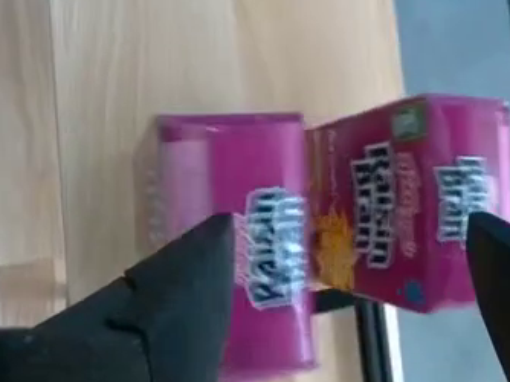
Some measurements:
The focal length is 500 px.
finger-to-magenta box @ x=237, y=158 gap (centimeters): 8
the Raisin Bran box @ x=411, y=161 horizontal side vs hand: right
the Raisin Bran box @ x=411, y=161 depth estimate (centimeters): 17
